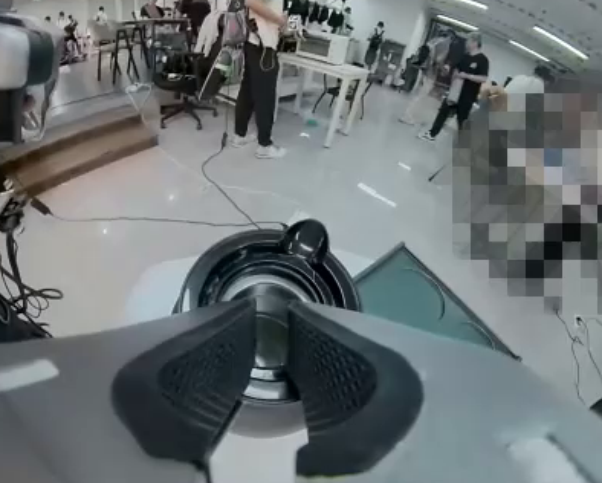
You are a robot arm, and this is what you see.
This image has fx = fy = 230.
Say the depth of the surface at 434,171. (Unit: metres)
Roughly 2.283 metres from the viewpoint.
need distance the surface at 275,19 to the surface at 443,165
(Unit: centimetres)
Close to 224.9 centimetres.
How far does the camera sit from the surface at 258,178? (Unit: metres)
Roughly 1.687 metres.
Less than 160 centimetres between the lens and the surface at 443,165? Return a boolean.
False
